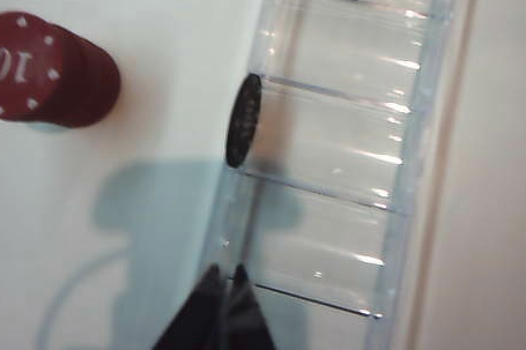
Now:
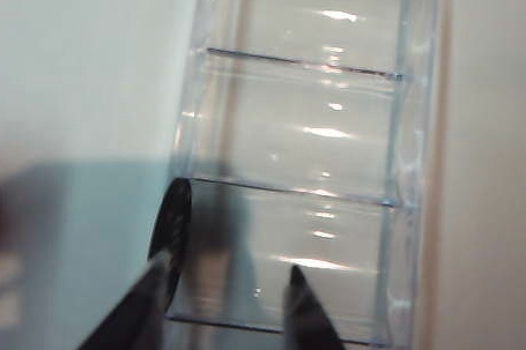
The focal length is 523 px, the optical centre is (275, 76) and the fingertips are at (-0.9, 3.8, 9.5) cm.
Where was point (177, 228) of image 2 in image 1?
[250, 107]
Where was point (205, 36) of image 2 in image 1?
out of view
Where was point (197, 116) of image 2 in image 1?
[270, 34]
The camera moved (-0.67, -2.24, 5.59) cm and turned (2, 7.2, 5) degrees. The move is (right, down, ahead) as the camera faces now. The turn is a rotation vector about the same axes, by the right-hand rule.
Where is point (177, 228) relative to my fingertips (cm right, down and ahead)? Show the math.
In image 1: (250, 107)
Lens distortion: small
With the camera's turn undone = (250, 107) rotated by (-2, -7.2, -5) degrees = (187, 131)
Shift in y = 131 − 228 = -97 px
Pixels from centre = 131 − 76 = 55 px
Depth = (focal length × move down − pixels from centre × move ahead) / shift = (523 × (-2.24) − 55 × 5.59) / (-97) = (-1171.52 − 307.45) / (-97) = -1478.97 / (-97) = 15.2 cm
Right of the camera = (x − centre x) × depth / focal length = (177 − 275) × 15.2 / 523 = -2.8 cm
Down from the camera = (y − centre y) × depth / focal length = (228 − 76) × 15.2 / 523 = 4.4 cm
From the fingertips = (right, down, depth) − fingertips = (-2.8, 4.4, 15.2) − (-0.9, 3.8, 9.5) = (-1.9, 0.6, 5.7) cm
Between the fingers? no
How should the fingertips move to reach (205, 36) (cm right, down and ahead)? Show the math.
In image 1: out of view, so can't triangulate
Estimated depth ≈ 18.5 cm
Right of the camera = (x − centre x) × depth / focal length = (205 − 275) × 18.5 / 523 = -2.5 cm
Down from the camera = (y − centre y) × depth / focal length = (36 − 76) × 18.5 / 523 = -1.4 cm
From the fingertips = (right, down, depth) − fingertips = (-2.5, -1.4, 18.5) − (-0.9, 3.8, 9.5) = (-1.6, -5.2, 9.0) cm
Between the fingers? no
